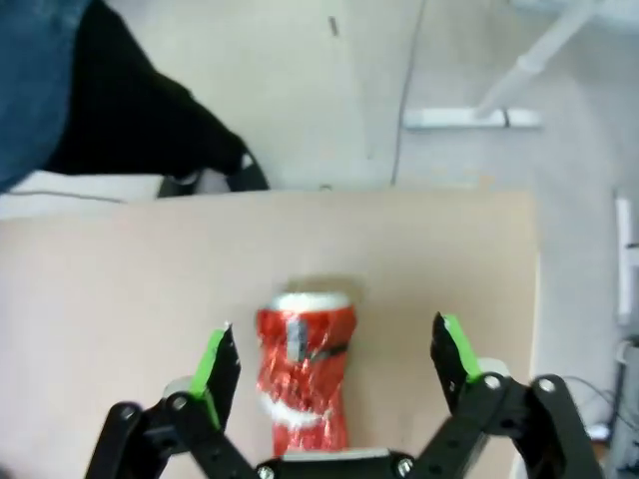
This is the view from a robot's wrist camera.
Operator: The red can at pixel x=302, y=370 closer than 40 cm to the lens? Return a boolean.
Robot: True
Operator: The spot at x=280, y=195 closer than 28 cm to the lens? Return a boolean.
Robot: True
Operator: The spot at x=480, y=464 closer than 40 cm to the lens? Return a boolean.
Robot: True
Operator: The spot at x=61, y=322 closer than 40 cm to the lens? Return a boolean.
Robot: True
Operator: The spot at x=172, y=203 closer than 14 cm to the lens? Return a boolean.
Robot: False
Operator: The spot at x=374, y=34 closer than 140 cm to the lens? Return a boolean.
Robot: True
